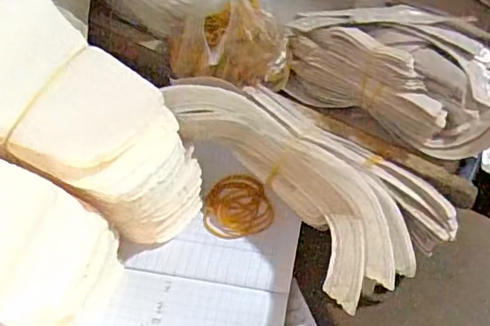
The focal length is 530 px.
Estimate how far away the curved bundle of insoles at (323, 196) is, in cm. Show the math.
Opposite edges: (200, 79), (392, 290)
Real size ≈ 23.6 cm
Apparent size = sqrt((392 - 200)^2 + (290 - 79)^2) = 285 px
Distance from the camera = focal length * real size / apparent size = 530 * 23.6 / 285 = 43.9 cm
